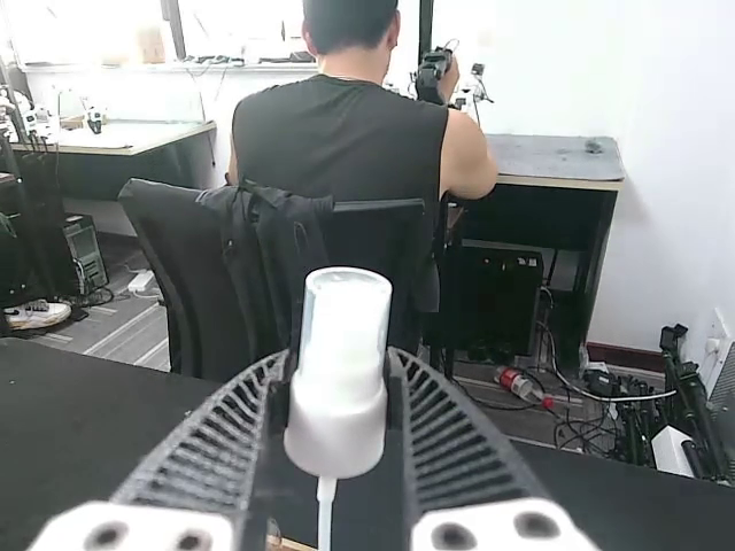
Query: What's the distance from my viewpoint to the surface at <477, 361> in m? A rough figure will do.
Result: 1.7 m.
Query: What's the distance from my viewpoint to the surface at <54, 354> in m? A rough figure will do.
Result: 0.8 m.
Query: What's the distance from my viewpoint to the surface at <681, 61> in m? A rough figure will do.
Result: 1.3 m.
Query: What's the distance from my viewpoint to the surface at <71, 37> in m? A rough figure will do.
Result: 2.3 m.
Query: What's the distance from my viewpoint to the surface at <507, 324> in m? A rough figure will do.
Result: 1.7 m.
